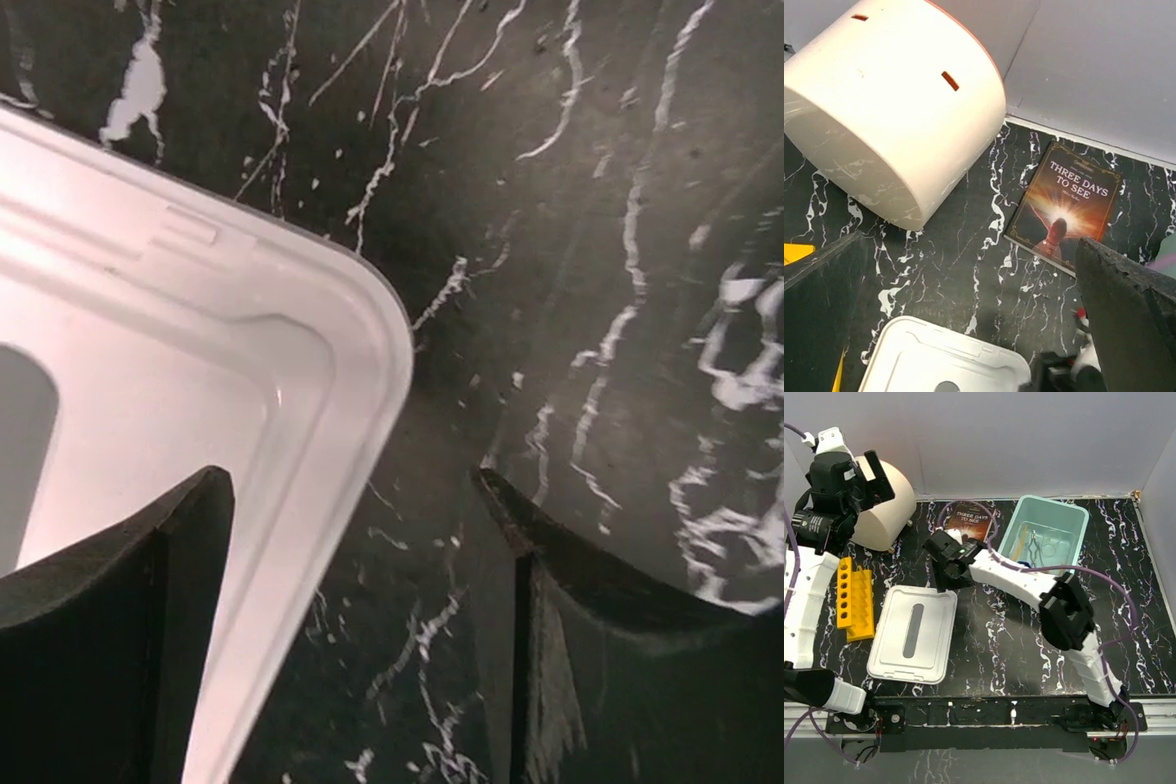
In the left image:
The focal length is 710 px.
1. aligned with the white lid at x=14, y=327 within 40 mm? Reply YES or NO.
NO.
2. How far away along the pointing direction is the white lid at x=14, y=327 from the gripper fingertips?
65 mm.
